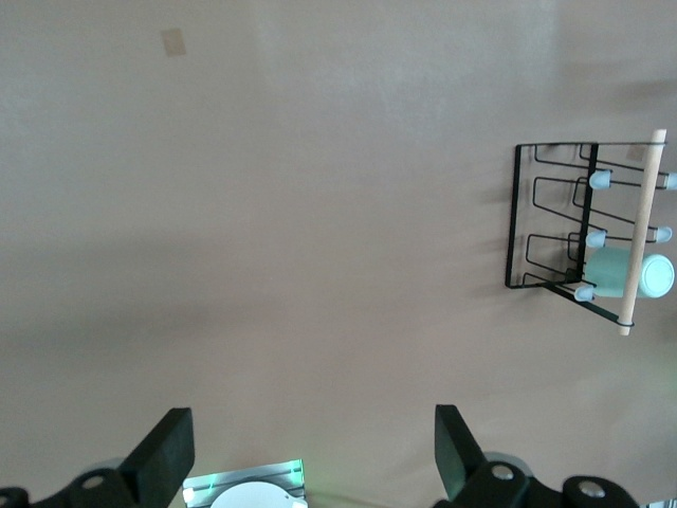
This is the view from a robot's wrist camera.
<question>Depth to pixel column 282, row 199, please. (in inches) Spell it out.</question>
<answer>twenty-two inches</answer>
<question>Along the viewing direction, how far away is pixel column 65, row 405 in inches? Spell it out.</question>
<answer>twenty-three inches</answer>
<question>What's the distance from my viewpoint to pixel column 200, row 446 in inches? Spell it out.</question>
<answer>twenty-six inches</answer>
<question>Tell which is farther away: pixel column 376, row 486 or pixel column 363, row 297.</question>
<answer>pixel column 376, row 486</answer>
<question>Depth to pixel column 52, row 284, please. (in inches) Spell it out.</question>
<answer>twenty-two inches</answer>
